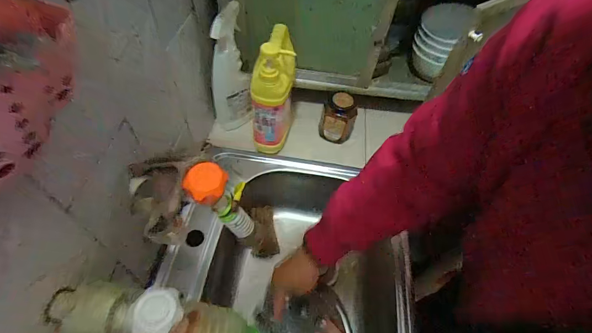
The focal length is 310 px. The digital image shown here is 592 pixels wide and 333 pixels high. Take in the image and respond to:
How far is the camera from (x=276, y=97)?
523mm

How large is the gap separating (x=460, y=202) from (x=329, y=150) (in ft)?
1.836

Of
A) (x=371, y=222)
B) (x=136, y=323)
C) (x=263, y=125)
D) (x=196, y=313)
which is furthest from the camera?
(x=263, y=125)

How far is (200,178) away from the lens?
0.315 m

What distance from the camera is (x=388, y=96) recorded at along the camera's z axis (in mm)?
692

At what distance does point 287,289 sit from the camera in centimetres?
53.6

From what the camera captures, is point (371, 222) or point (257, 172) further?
point (257, 172)

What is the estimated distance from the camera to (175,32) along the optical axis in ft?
1.551

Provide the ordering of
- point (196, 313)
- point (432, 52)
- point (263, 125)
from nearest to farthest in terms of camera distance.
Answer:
1. point (196, 313)
2. point (263, 125)
3. point (432, 52)

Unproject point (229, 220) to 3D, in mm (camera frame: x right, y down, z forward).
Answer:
(-82, 66, 381)

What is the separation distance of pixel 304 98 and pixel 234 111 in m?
0.177

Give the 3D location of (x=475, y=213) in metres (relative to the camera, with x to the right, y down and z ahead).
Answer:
(0.241, 0.062, 0.416)

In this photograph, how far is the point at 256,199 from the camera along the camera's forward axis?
0.668 meters

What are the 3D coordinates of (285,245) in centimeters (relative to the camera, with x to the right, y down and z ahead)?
(-2.4, 17.9, 70.3)

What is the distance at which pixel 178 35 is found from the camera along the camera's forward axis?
47.8cm

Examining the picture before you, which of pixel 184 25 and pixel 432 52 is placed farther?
pixel 432 52

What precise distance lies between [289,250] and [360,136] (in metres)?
0.410

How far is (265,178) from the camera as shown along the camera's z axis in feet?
2.105

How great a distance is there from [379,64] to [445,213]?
1.371 feet

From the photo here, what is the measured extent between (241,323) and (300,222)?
1.121ft

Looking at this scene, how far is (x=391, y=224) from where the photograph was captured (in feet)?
1.478

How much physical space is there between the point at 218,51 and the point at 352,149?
537 mm

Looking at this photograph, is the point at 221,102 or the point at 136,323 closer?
the point at 136,323
